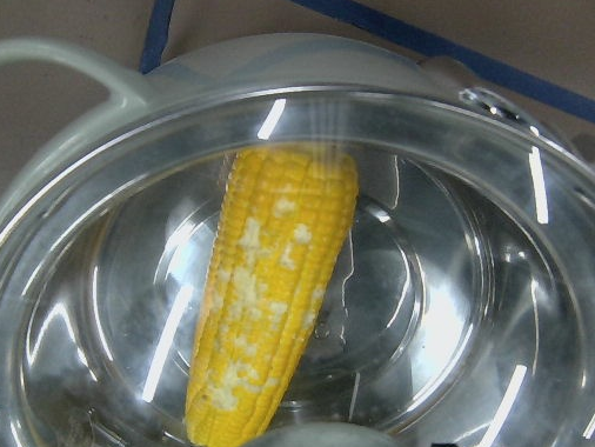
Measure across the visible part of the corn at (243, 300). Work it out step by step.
Physical size ≈ 4.7 cm
Edges: (204, 292), (316, 317)
Size in pixels = √((316 − 204)² + (317 − 292)²) = 115 px
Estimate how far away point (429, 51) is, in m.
0.259
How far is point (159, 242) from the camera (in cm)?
26.2
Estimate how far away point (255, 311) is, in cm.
21.3
